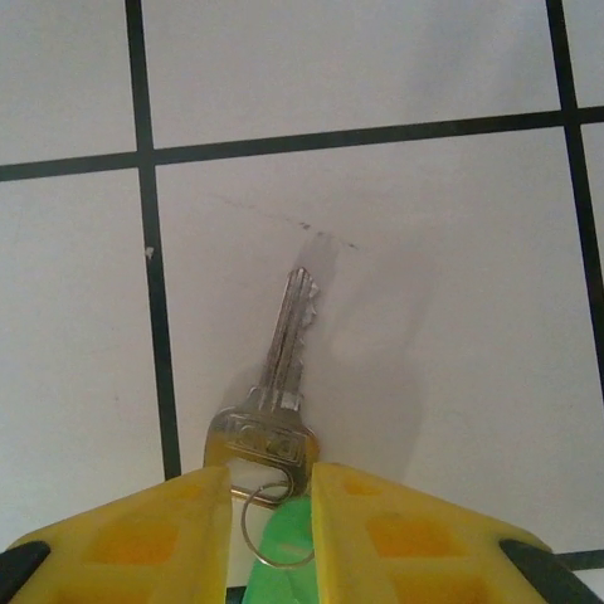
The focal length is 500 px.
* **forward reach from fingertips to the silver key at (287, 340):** 29 mm
